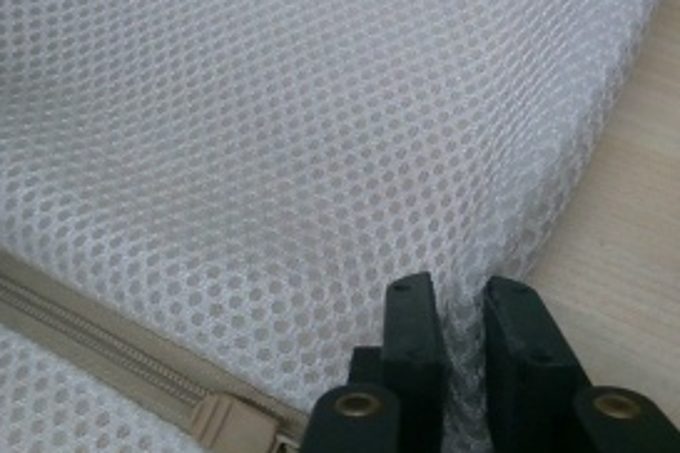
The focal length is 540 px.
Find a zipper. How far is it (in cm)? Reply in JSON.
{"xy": [232, 416], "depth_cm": 9.3}
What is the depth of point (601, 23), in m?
0.119
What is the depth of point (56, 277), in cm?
10.4
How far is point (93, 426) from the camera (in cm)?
9.6
